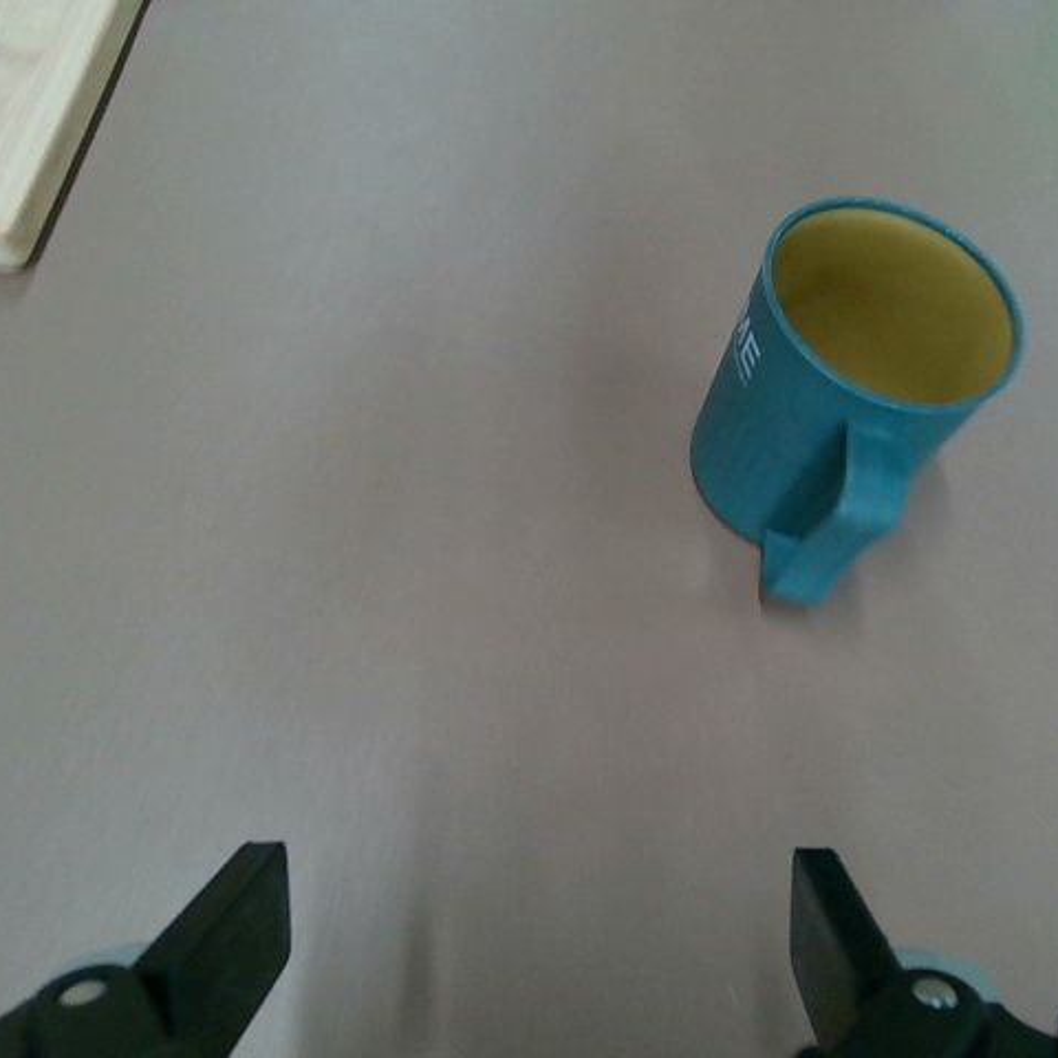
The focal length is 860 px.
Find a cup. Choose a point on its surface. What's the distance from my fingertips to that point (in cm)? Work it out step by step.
Where the fingertips would meet: at (544, 861), depth ≈ 16.4 cm
Cup: at (878, 331), depth ≈ 29.6 cm
Forward = object depth - fingertip depth = 29.6 - 16.4 = 13.2 cm
Right of the fingertips ≈ 10.8 cm
Down from the fingertips ≈ -13.4 cm
Total distance = √(forward² + right² + down²) = √(13.2² + 10.8² + (-13.4)²) = 21.7 cm
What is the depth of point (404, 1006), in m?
0.223
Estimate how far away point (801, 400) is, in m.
0.242
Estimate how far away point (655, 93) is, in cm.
42.8
